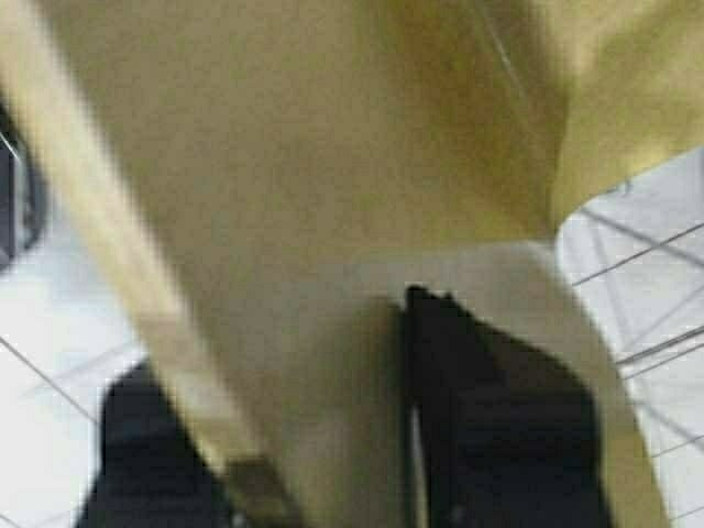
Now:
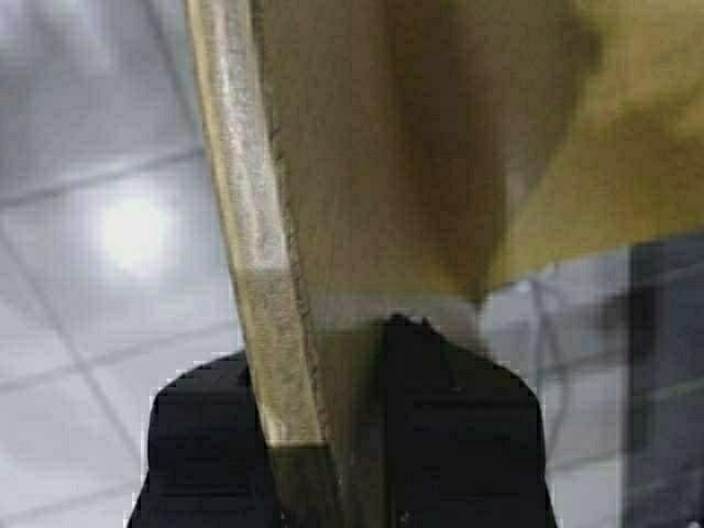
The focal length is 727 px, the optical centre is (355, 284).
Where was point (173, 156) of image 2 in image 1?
out of view
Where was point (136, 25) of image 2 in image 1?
out of view
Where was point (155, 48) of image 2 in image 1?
out of view
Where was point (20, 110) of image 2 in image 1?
out of view
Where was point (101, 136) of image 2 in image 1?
out of view
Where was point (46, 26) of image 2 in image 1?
out of view
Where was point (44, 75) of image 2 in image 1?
out of view
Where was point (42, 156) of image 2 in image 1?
out of view
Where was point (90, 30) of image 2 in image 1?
out of view
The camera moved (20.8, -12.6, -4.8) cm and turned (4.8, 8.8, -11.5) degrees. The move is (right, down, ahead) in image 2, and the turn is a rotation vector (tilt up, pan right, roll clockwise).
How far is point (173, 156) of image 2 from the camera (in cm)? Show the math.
Match in image 1: out of view, so can't triangulate
Depth by eye ≈ 84.9 cm
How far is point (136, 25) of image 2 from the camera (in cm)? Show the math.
Match in image 1: out of view, so can't triangulate
Depth by eye ≈ 76.4 cm
